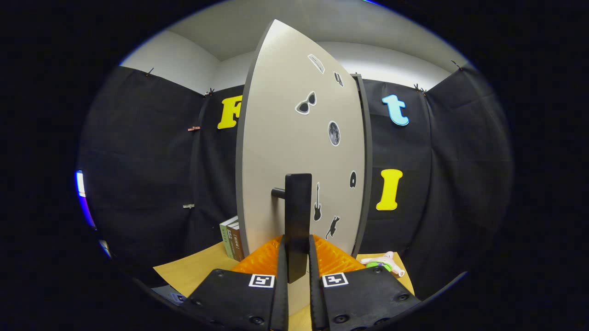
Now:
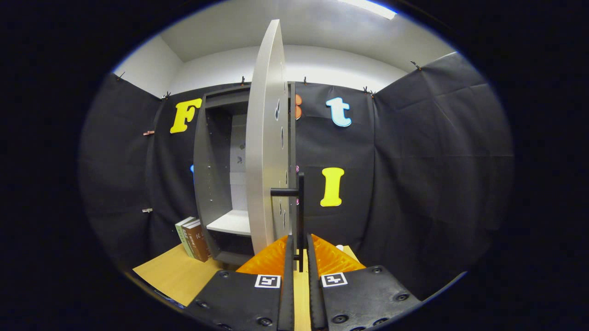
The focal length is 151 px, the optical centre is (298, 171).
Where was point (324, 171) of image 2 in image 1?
[383, 172]
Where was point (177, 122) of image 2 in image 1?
[225, 118]
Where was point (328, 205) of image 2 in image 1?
[384, 209]
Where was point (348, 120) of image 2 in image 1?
[405, 119]
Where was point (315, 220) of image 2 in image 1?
[369, 225]
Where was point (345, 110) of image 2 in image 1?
[401, 108]
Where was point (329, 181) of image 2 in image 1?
[387, 184]
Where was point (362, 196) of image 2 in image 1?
[417, 201]
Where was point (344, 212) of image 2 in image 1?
[398, 216]
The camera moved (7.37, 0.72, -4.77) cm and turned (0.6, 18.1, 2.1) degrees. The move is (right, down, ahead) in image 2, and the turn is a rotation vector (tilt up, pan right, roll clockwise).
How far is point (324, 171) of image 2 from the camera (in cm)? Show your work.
Match in image 1: (383, 172)
Lens distortion: too large to triangulate
Depth: about 106.1 cm
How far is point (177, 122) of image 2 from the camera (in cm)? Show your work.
Match in image 1: (225, 118)
Lens distortion: too large to triangulate
Depth: about 78.2 cm
